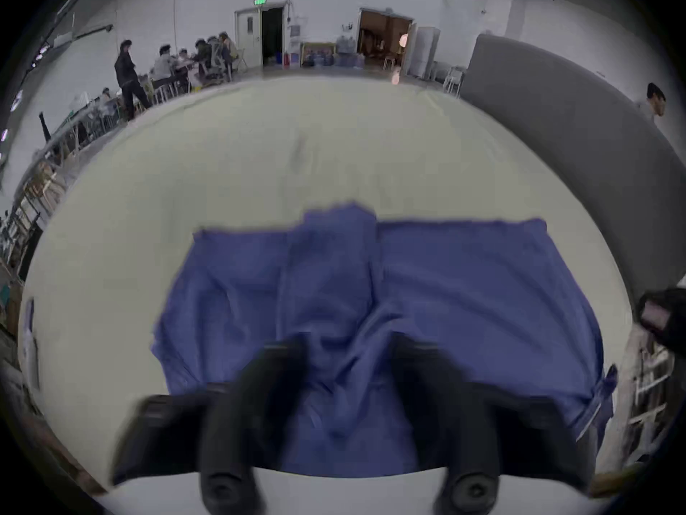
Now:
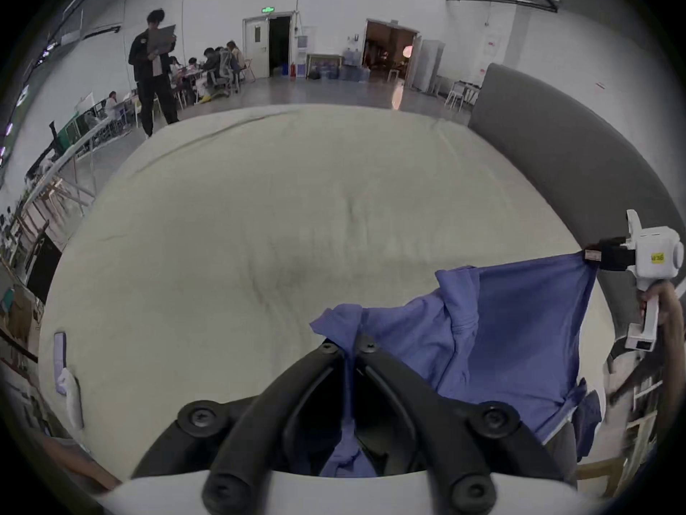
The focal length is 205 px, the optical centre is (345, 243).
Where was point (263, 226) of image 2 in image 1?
[198, 169]
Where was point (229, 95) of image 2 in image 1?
[220, 83]
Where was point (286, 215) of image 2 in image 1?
[225, 156]
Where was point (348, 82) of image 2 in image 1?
[343, 68]
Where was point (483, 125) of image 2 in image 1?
[474, 93]
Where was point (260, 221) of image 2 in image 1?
[198, 165]
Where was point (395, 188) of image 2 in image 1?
[362, 130]
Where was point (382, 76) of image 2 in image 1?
[378, 64]
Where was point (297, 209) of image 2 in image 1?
[240, 150]
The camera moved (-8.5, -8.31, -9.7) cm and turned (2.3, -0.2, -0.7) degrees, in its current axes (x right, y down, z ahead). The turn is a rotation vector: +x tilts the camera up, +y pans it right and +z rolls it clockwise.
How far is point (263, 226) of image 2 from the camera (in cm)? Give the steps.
In image 1: (198, 169)
Lens distortion: too large to triangulate
Depth by eye ≈ 37.7 cm
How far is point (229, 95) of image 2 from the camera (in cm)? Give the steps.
In image 1: (220, 83)
Lens distortion: too large to triangulate
Depth by eye ≈ 304.2 cm
